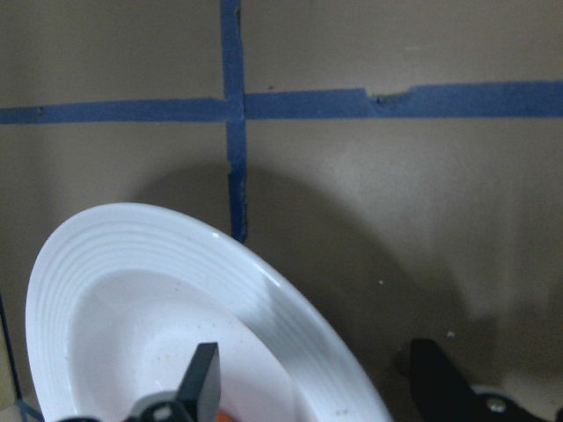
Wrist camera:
Prompt: Tell me the up/down offset of the white round plate seen at [135, 283] relative to the end effector's line of sight in the wrist image. Use millimetres.
Response: Up 23 millimetres

Prompt: Which way should the end effector shift to line up with the white round plate seen at [135, 283], left or right?
Response: Left

Prompt: How much further along its pointing direction must the tool tip go to reach the level of the white round plate seen at [135, 283] (millimetres)?
Response: 25 millimetres

